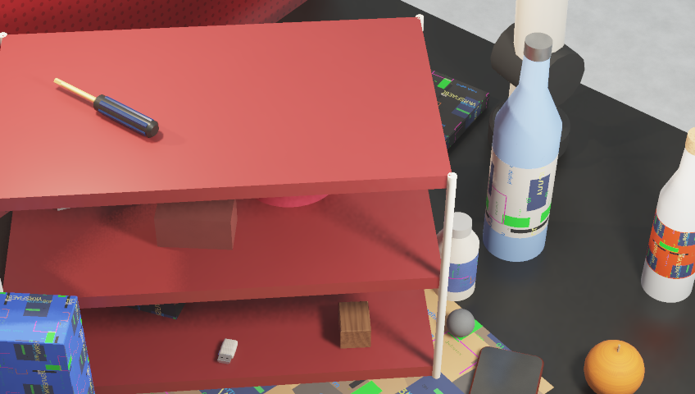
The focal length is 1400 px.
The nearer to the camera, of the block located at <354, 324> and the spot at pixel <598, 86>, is the block located at <354, 324>.
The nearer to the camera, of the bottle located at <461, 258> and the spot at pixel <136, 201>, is the spot at pixel <136, 201>.
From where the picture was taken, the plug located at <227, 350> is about 154 cm away.
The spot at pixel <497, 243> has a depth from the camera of 167 cm.
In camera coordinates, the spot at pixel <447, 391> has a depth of 153 cm.
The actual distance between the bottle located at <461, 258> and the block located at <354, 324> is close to 15 cm.
